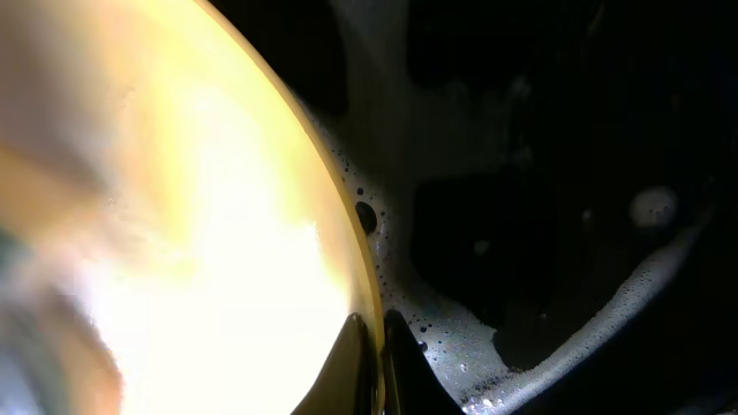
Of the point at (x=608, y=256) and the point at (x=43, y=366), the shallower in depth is the point at (x=608, y=256).
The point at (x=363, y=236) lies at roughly 9.0 centimetres from the camera.
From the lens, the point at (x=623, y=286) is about 8.7 centimetres away.
